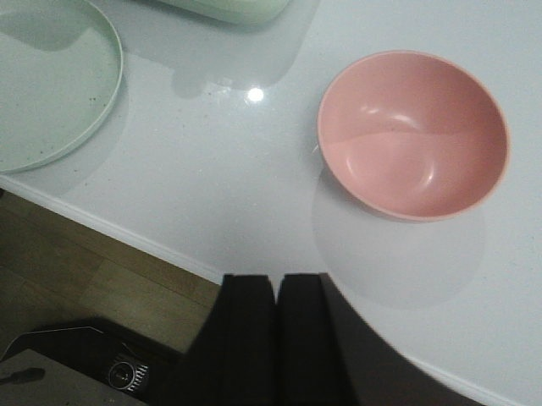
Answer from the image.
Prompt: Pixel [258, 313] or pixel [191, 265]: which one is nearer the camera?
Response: pixel [258, 313]

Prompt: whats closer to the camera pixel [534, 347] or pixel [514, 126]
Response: pixel [534, 347]

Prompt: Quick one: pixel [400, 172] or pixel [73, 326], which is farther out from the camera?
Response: pixel [73, 326]

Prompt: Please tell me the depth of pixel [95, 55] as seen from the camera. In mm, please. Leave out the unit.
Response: 371

